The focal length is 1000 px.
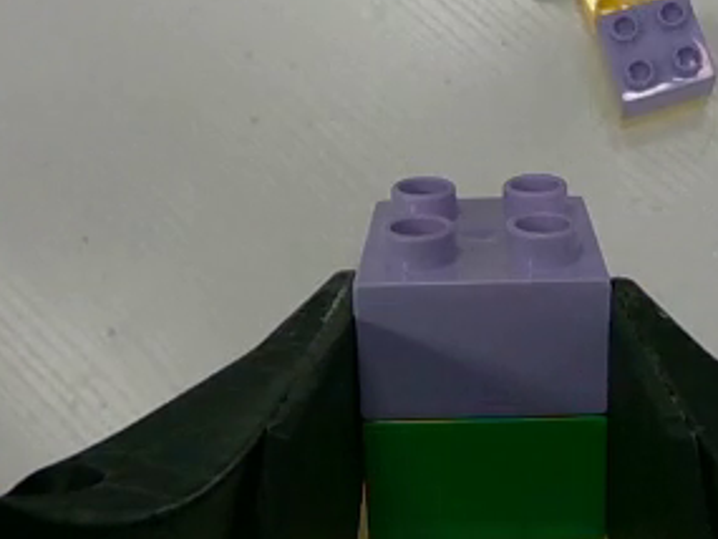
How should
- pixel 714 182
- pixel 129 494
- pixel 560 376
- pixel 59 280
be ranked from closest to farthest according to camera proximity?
pixel 129 494 < pixel 560 376 < pixel 714 182 < pixel 59 280

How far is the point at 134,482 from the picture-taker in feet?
0.254

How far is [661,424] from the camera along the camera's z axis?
88 millimetres

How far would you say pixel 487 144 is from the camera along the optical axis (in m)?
0.341

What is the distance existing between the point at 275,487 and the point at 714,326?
261 mm

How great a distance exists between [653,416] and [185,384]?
0.277m

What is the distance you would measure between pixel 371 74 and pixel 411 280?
0.789 ft

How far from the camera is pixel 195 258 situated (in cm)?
35.8

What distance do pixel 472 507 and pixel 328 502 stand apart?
3.0 cm

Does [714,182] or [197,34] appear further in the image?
[197,34]

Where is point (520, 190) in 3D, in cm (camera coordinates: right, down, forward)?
(2.4, -1.2, 14.5)

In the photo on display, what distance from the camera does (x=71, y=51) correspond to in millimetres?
380

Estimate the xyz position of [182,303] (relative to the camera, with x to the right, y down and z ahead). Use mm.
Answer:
(-60, 11, 357)

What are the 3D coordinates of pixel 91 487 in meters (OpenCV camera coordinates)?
(-0.019, 0.016, 0.077)

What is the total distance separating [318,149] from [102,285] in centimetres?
9.0

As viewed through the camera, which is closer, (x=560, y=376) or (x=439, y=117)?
(x=560, y=376)

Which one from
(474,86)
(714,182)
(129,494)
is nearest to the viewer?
(129,494)

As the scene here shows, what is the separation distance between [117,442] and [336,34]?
0.936 feet

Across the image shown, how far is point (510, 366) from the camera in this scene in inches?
4.92

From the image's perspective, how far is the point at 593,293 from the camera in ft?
0.396

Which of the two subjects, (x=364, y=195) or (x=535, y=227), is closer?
(x=535, y=227)

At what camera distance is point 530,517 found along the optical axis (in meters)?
0.132

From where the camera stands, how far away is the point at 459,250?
0.436 ft
